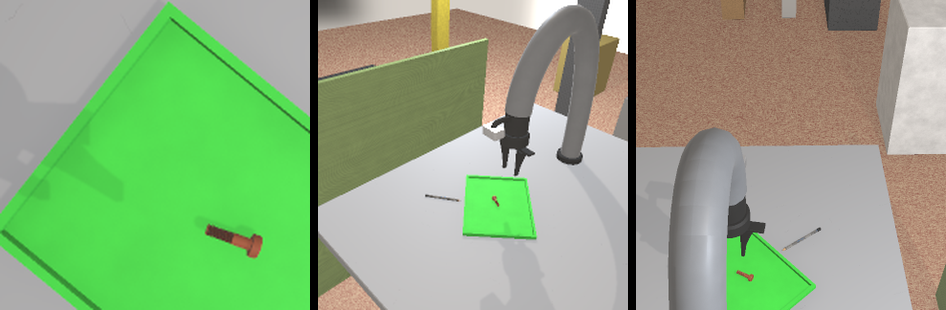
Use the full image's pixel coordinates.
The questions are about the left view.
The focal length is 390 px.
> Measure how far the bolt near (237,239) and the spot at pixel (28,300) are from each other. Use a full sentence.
The distance of the bolt near (237,239) from the spot at pixel (28,300) is about 152mm.
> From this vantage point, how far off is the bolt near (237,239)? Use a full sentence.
In this image, the depth of the bolt near (237,239) is roughly 242mm.
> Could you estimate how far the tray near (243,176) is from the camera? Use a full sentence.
From where the picture was taken, the tray near (243,176) is about 252mm away.
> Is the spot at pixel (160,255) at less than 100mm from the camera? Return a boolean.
false
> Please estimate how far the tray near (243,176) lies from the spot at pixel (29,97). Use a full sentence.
The tray near (243,176) and the spot at pixel (29,97) sit about 154mm from each other.
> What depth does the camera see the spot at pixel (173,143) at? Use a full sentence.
The spot at pixel (173,143) lies at roughly 257mm from the camera.
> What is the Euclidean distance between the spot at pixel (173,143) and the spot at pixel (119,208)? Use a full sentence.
The spot at pixel (119,208) lies at a distance from the spot at pixel (173,143) of about 57mm.
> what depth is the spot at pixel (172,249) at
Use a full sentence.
Relative to the camera, the spot at pixel (172,249) sits at a depth of 258mm.
